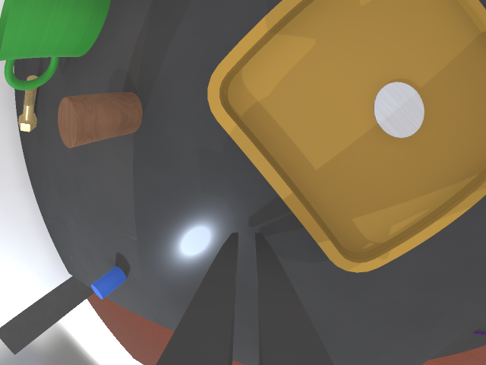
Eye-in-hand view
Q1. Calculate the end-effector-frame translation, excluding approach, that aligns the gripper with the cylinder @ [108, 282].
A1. About 16.2 cm left and 10.9 cm down.

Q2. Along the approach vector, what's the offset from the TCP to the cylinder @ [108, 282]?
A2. Approx. 4.1 cm.

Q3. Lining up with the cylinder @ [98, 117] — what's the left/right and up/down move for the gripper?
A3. That's 8.6 cm left and 7.4 cm up.

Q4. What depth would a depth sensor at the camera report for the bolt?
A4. Approximately 21.7 cm.

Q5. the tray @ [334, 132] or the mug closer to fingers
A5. The closer one is the tray.

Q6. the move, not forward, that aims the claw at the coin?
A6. Move 6.7 cm right and 7.8 cm up to align with the coin.

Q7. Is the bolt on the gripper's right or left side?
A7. Left, I think.

